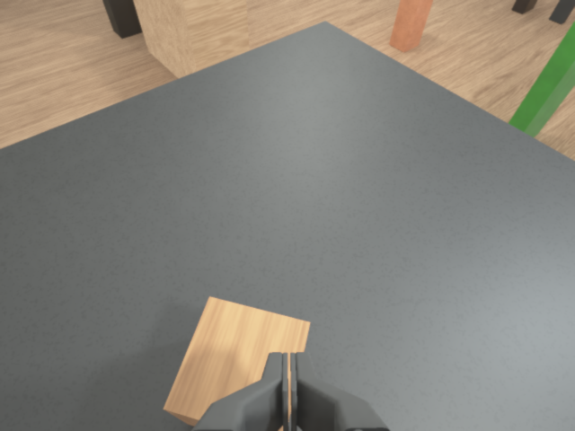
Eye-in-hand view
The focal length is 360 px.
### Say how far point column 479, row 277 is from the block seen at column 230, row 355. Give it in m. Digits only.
0.206

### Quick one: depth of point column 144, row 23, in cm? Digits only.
160.2

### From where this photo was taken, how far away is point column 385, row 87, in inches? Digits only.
16.9

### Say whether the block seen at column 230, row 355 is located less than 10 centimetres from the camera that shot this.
Nope

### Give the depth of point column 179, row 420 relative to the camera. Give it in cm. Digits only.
21.8

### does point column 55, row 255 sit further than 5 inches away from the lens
Yep

